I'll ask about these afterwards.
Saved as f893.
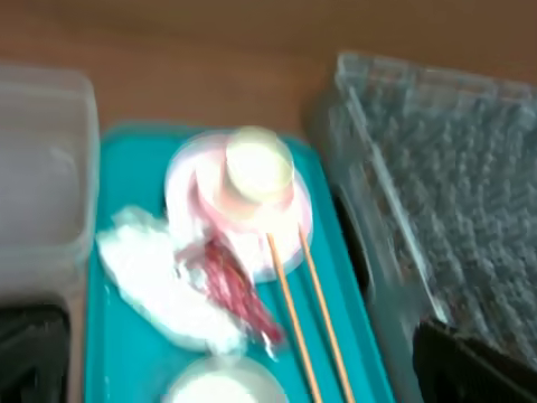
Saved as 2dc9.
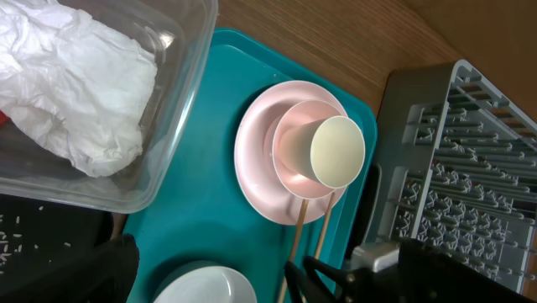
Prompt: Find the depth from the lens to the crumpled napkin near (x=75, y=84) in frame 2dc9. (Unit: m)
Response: about 0.226 m

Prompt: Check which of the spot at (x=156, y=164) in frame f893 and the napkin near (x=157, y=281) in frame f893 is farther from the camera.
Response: the spot at (x=156, y=164) in frame f893

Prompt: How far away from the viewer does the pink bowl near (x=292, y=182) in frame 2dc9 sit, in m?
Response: about 0.324 m

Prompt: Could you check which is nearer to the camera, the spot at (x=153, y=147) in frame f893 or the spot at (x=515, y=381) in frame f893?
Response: the spot at (x=515, y=381) in frame f893

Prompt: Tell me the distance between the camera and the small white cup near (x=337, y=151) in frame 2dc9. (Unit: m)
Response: about 0.289 m

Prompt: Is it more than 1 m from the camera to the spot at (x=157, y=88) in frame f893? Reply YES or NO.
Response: NO

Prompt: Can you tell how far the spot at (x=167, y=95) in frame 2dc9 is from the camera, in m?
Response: about 0.281 m

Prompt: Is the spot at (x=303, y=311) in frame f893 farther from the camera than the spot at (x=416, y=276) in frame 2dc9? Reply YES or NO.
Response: YES

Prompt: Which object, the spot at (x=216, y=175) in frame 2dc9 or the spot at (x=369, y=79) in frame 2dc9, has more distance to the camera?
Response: the spot at (x=369, y=79) in frame 2dc9

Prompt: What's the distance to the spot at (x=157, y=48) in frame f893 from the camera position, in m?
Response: about 0.560 m

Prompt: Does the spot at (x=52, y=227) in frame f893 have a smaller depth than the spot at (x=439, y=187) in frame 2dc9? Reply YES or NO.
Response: YES

